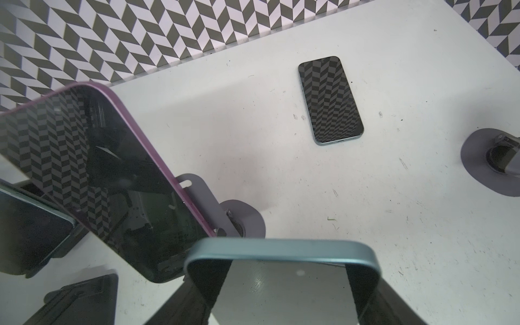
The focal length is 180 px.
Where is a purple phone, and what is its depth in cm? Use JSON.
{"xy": [73, 139], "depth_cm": 10.3}
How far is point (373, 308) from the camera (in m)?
0.072
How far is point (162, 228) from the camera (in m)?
0.137
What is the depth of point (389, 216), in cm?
22.0
